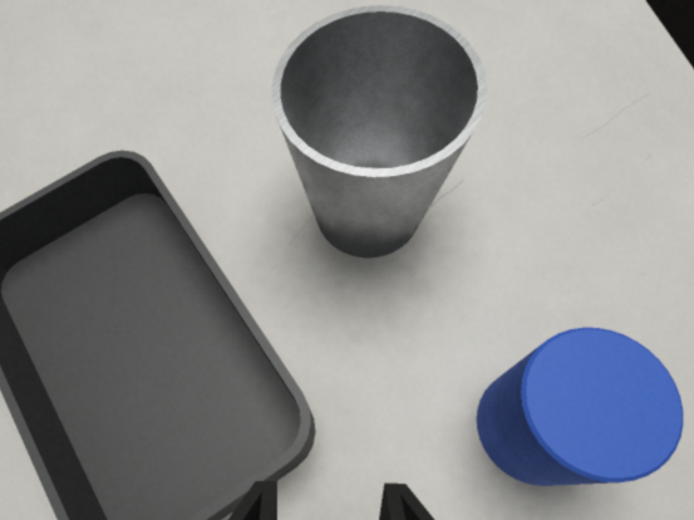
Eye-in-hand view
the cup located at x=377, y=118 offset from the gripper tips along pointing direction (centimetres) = 17.9
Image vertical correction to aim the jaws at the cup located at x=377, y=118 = up
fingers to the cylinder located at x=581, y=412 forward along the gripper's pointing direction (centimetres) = 5.4
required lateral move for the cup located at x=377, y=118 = right
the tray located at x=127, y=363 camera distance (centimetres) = 23.9
